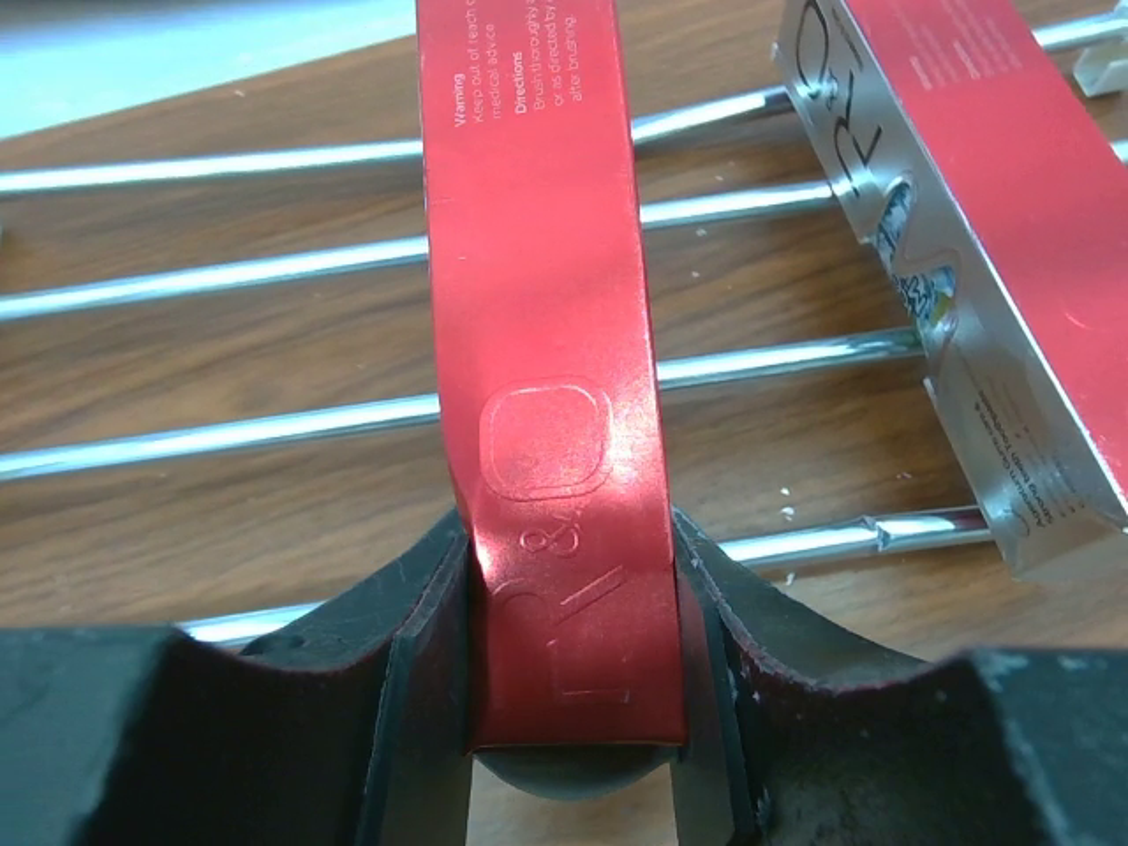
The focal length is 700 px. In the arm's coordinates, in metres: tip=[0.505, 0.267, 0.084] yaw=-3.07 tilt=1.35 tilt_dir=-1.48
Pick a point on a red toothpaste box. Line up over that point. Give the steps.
Red toothpaste box: at (970, 166)
Where the gripper would land: (571, 517)
Offset right in the image ≈ 0.095 m
Offset up in the image ≈ 0.075 m
Image right, in the arm's axes = (cos(yaw), sin(yaw)) = (cos(-3.07), sin(-3.07)) = (-0.997, -0.072)
Image up, in the arm's axes = (-sin(yaw), cos(yaw)) = (0.072, -0.997)
Move = offset right × image right + offset up × image up = 0.095 × (-0.997, -0.072) + 0.075 × (0.072, -0.997) = (-0.089, -0.082) m
New position = tip + move = (0.505, 0.267) + (-0.089, -0.082) = (0.416, 0.185) m
Length of the move = √((-0.089)² + (-0.082)²) = 0.121 m
Lined up before the move (within 0.02 m)? 0.121 ≥ 0.02, so no
